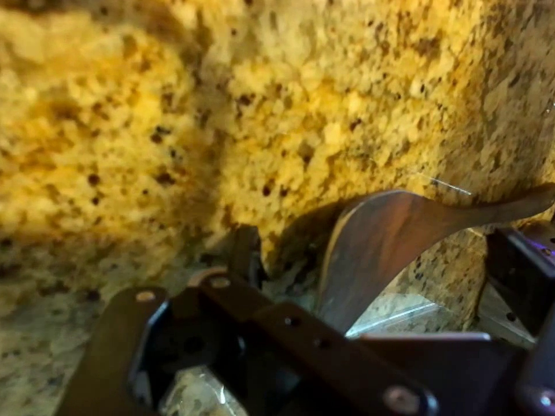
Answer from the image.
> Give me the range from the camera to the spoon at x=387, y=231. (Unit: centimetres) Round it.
20 centimeters.
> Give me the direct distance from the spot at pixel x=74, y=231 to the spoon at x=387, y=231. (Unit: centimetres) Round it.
13 centimeters.
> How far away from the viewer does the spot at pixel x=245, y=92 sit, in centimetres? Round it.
14 centimeters.
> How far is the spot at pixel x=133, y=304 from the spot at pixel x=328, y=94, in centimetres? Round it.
10 centimeters.
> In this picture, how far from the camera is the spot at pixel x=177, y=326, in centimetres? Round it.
11 centimeters.
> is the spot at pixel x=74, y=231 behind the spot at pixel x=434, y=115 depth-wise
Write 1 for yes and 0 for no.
0
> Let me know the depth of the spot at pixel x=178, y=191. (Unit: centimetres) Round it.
14 centimeters.
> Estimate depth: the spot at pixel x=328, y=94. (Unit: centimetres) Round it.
16 centimeters.
